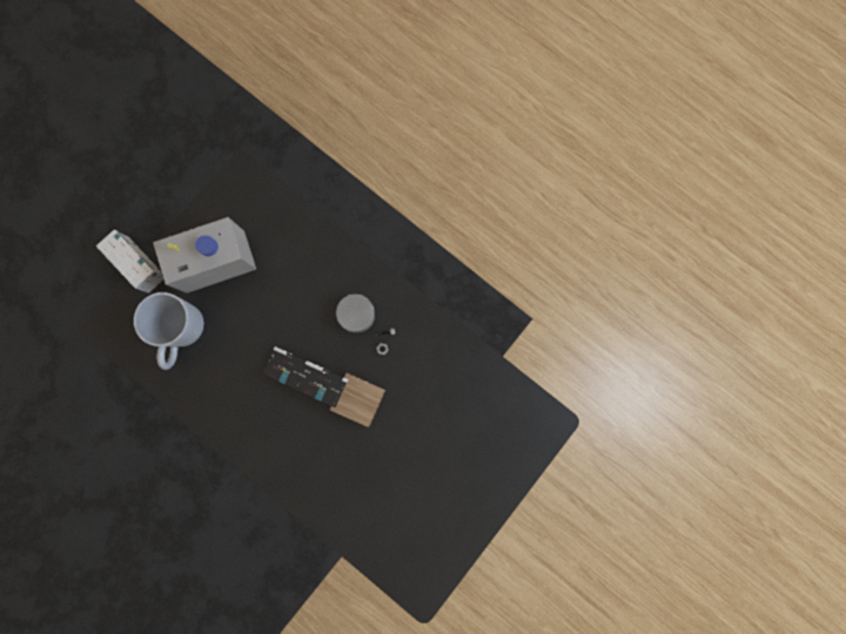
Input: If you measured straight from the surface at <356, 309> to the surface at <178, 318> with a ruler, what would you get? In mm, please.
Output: 281 millimetres
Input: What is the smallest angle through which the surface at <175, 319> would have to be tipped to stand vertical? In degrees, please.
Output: 90 degrees
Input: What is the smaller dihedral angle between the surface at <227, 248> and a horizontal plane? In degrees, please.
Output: 0 degrees
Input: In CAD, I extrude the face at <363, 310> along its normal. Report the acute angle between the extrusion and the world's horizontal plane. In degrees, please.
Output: 90 degrees
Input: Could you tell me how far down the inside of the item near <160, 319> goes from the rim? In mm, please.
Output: 66 millimetres
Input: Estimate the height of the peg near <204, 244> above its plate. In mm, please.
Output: 15 millimetres
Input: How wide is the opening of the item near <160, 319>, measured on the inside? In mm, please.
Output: 73 millimetres
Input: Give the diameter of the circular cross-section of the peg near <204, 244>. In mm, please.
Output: 28 millimetres
